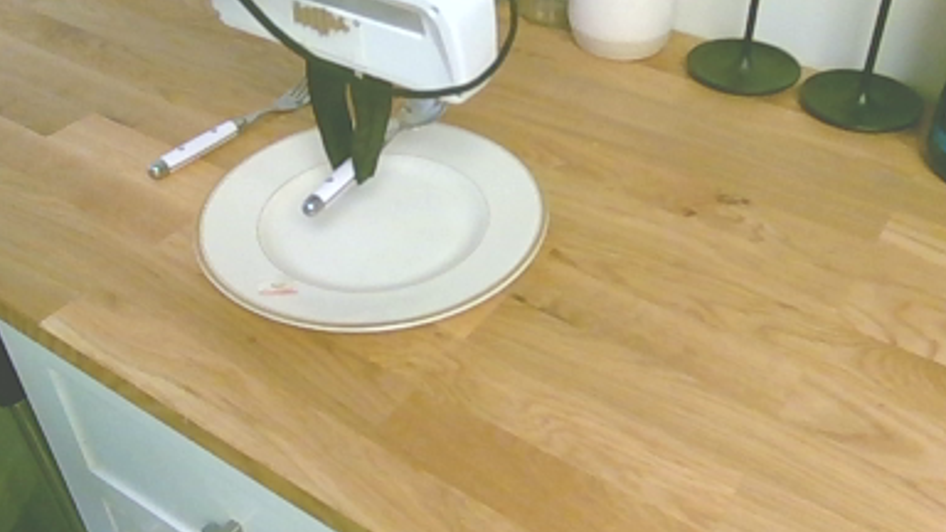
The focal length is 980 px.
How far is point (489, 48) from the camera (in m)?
0.57
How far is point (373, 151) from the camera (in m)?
0.66
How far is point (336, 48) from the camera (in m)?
0.60
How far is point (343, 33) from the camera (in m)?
0.59
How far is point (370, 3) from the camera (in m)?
0.57
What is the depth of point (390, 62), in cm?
58.5
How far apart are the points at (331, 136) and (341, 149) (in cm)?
1.1
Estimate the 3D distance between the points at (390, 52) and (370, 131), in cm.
7.8
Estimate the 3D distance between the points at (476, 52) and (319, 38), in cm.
10.9
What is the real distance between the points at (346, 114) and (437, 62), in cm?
11.3
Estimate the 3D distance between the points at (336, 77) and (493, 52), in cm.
11.4
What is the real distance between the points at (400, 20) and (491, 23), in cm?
5.3
